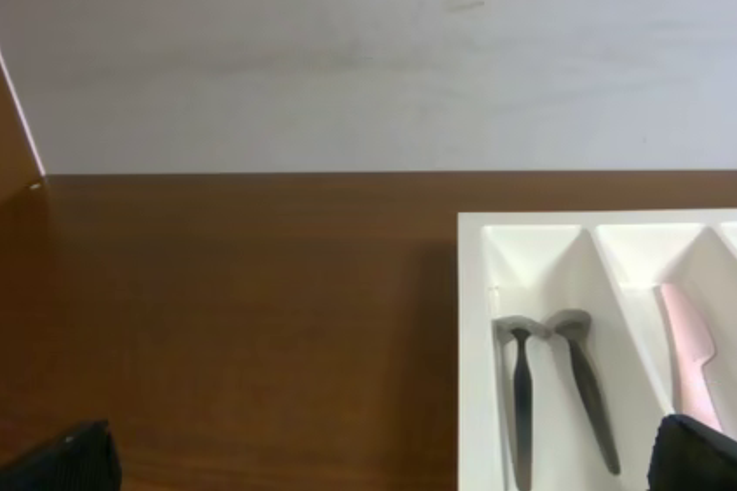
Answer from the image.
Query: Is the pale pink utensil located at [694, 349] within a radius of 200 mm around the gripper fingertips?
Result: No.
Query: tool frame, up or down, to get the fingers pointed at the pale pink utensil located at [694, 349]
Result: Down.
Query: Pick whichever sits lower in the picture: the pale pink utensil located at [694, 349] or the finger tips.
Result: The finger tips.
